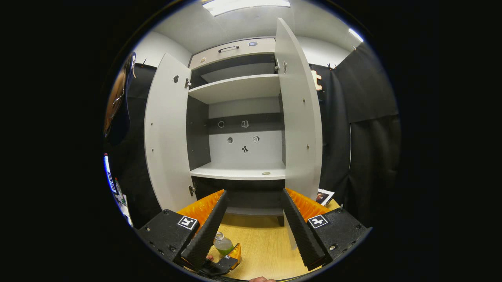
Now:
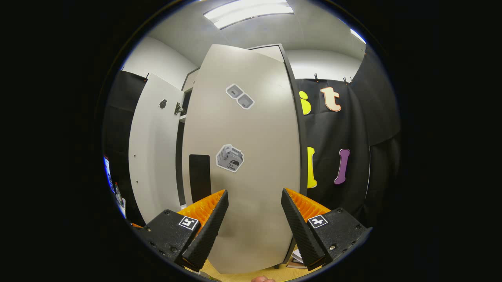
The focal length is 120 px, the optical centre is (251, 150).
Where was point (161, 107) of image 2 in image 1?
[175, 81]
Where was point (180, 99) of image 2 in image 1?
[189, 75]
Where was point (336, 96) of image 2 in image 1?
[319, 78]
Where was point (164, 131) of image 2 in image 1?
[177, 103]
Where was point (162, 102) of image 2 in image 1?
[175, 78]
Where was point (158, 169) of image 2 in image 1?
[172, 137]
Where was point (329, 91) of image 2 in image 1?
[313, 75]
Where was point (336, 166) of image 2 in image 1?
hidden
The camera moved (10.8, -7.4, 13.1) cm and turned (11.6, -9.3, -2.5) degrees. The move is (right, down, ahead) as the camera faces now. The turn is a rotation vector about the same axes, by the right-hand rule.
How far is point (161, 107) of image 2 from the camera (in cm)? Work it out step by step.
In image 1: (175, 81)
Lens distortion: too large to triangulate
Estimated depth ≈ 34.8 cm
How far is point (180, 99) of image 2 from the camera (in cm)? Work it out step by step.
In image 1: (189, 75)
Lens distortion: too large to triangulate
Estimated depth ≈ 44.6 cm
